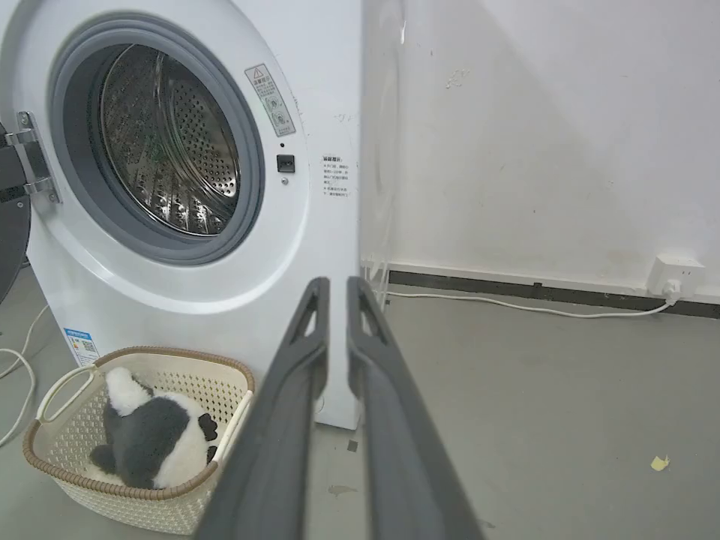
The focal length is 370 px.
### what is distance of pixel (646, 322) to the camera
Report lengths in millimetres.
Depth: 960 mm.

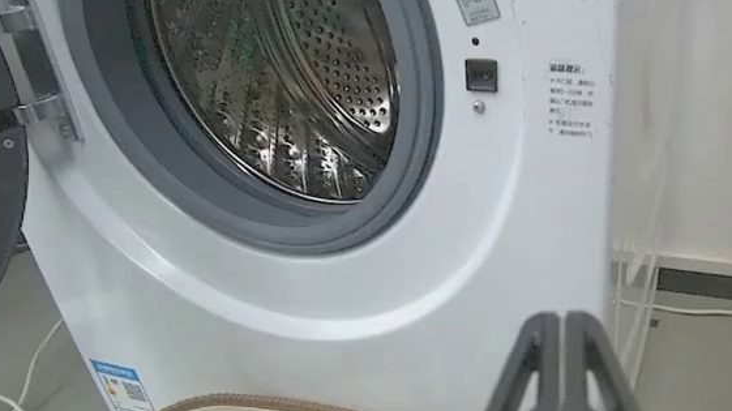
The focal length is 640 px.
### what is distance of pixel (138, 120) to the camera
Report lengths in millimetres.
Depth: 655 mm.

